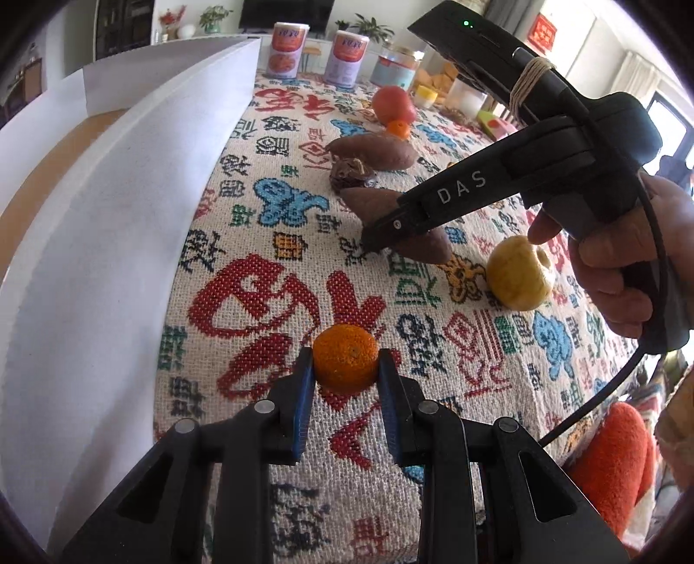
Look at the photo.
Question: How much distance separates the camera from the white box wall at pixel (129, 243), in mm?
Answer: approx. 81 millimetres

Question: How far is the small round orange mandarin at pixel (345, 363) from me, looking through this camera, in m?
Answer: approx. 0.102 metres

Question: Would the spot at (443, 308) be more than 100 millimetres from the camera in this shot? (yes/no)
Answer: yes

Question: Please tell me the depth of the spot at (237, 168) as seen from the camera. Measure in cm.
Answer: approx. 20.8 centimetres

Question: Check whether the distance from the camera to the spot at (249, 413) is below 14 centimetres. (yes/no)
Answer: yes

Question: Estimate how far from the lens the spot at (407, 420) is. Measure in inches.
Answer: approx. 2.8 inches

